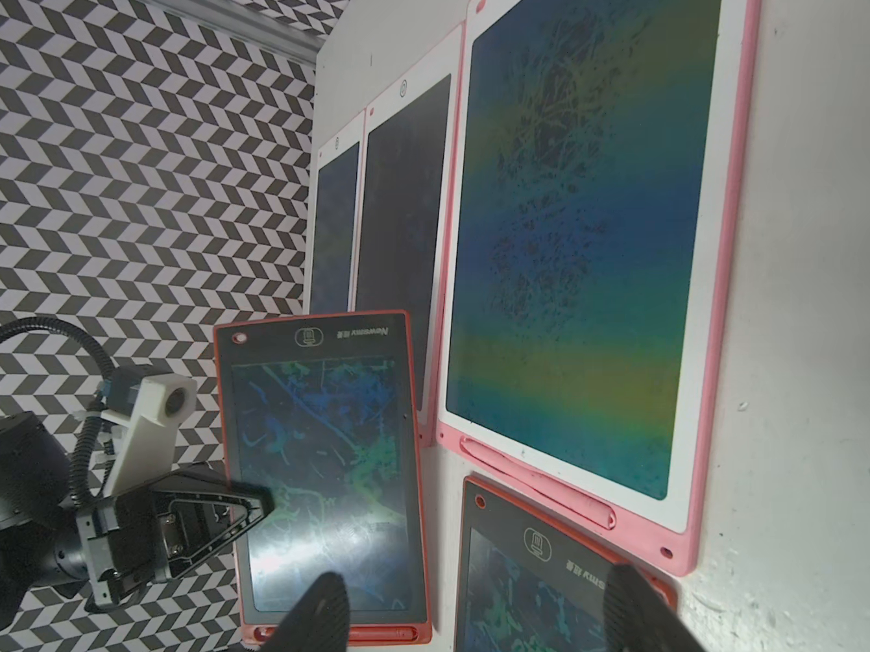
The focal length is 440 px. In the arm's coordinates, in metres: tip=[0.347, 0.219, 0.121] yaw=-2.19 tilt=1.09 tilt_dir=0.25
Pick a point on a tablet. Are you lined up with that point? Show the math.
Tablet: pixel (314, 376)
Going straight down, the gripper lands at: (433, 587)
Gap right in the picture ~ -0.224 m
Gap up in the picture ~ 0.056 m
Picture right, in the arm's axes = (cos(yaw), sin(yaw)) = (cos(-2.19), sin(-2.19)) = (-0.580, -0.814)
Picture up, in the arm's axes = (-sin(yaw), cos(yaw)) = (0.814, -0.580)
Move = gap right * picture right + gap up * picture up = -0.224 * (-0.580, -0.814) + 0.056 * (0.814, -0.580) = (0.176, 0.150) m
New position = tip + move = (0.347, 0.219) + (0.176, 0.150) = (0.523, 0.369) m
Distance to move = sqrt(0.176**2 + 0.150**2) = 0.231 m
Lined up (within 0.02 m)? 0.231 >= 0.02, so no
